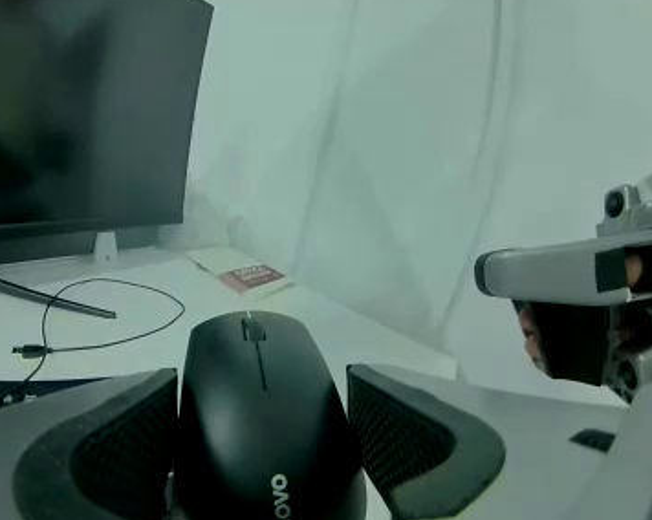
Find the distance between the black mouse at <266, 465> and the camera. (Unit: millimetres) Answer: I'd estimate 71 millimetres.
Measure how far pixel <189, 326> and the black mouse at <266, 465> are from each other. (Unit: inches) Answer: Straight line: 12.1 inches.
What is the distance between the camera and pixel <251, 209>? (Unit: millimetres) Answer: The depth is 623 millimetres.
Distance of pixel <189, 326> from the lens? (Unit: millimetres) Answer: Somewhere near 331 millimetres.
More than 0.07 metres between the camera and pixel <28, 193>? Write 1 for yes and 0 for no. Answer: 1
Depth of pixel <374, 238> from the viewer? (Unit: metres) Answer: 0.515 metres from the camera.
